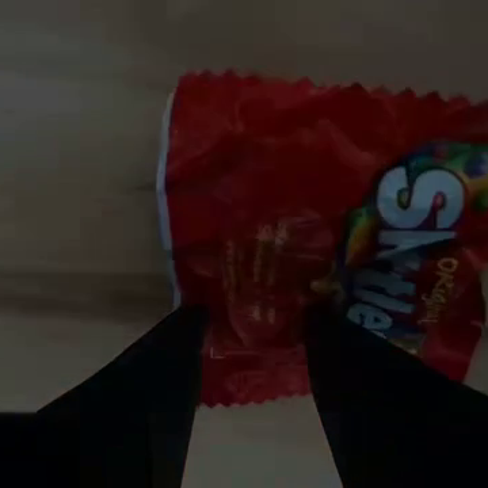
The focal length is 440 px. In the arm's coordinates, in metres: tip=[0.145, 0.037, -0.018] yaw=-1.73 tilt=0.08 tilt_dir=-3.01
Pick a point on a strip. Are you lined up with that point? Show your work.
Strip: pixel (258, 290)
Where the gripper would land: (256, 321)
Offset right in the picture ~ -0.001 m
Offset up in the picture ~ 0.012 m
Picture right, in the arm's axes = (cos(yaw), sin(yaw)) = (cos(-1.73), sin(-1.73)) = (-0.159, -0.987)
Picture up, in the arm's axes = (-sin(yaw), cos(yaw)) = (0.987, -0.159)
Move = offset right * picture right + offset up * picture up = -0.001 * (-0.159, -0.987) + 0.012 * (0.987, -0.159) = (0.012, -0.001) m
Target = tip + move = (0.145, 0.037) + (0.012, -0.001) = (0.157, 0.036) m
Length of the move = sqrt(0.012**2 + (-0.001)**2) = 0.012 m
Lined up (within 0.02 m)? 0.012 < 0.02, so yes
